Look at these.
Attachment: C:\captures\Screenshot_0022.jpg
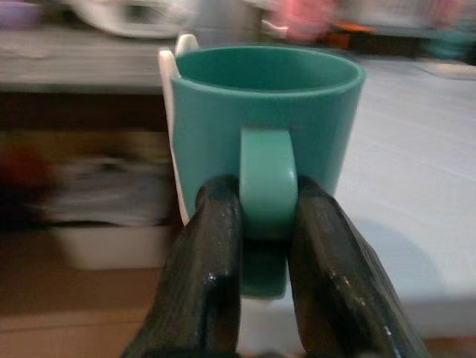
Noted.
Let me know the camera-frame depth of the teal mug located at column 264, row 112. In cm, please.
about 8.7 centimetres
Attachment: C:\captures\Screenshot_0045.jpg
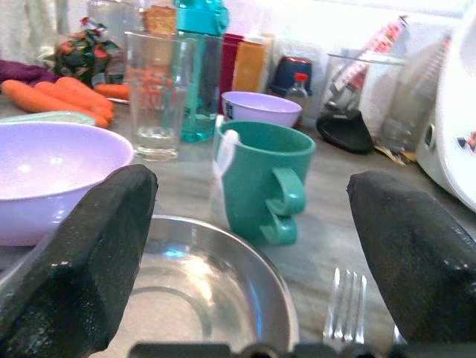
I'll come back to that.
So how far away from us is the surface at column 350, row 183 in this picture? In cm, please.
about 10.2 centimetres
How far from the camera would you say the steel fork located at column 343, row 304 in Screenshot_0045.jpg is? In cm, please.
about 21.4 centimetres
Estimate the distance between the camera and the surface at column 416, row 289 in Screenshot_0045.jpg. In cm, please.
about 6.6 centimetres
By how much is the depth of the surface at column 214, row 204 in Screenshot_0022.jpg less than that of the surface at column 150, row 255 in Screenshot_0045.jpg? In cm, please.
14.6 centimetres
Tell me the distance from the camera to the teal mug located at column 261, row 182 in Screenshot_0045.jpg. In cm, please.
about 22.1 centimetres
